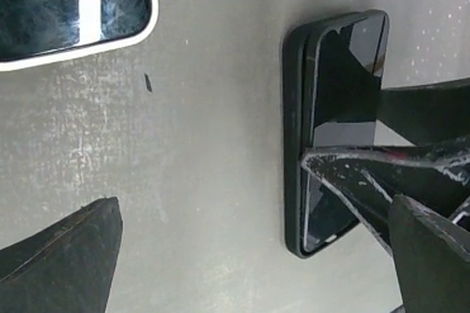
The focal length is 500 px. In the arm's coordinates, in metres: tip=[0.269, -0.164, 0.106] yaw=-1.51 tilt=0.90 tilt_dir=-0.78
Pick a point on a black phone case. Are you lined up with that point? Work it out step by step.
Black phone case: pixel (292, 133)
Spot straight below the gripper: (108, 143)
Gap right in the picture ≈ 0.109 m
Gap up in the picture ≈ -0.018 m (measured parallel to the ground, though from here the point appears above the landing spot)
Picture right, in the arm's axes = (cos(yaw), sin(yaw)) = (cos(-1.51), sin(-1.51)) = (0.061, -0.998)
Picture up, in the arm's axes = (-sin(yaw), cos(yaw)) = (0.998, 0.061)
Move = gap right × picture right + gap up × picture up = 0.109 × (0.061, -0.998) + (-0.018) × (0.998, 0.061) = (-0.011, -0.110) m
Goal = tip + move = (0.269, -0.164) + (-0.011, -0.110) = (0.258, -0.274) m
Length of the move = √((-0.011)² + (-0.110)²) = 0.111 m
Lined up (within 0.02 m)? 0.111 ≥ 0.02, so no
